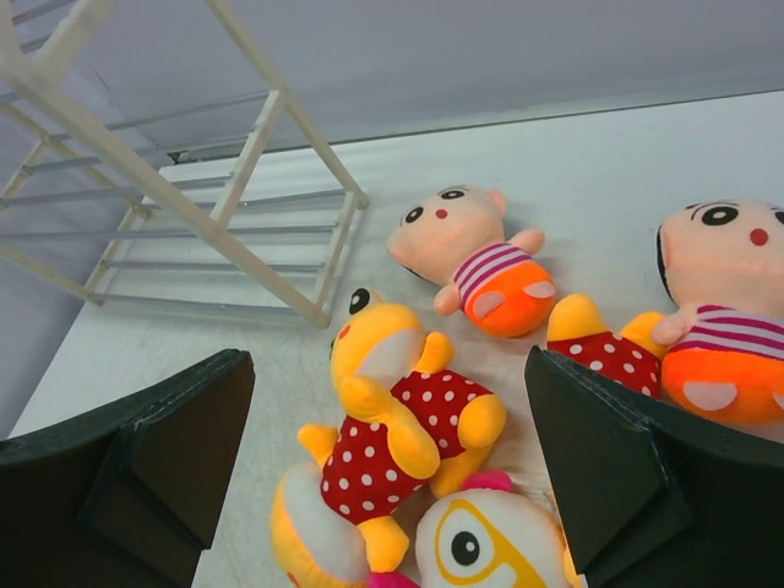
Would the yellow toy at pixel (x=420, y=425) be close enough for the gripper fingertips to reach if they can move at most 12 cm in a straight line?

No

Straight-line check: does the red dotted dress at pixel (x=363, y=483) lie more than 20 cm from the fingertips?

Yes

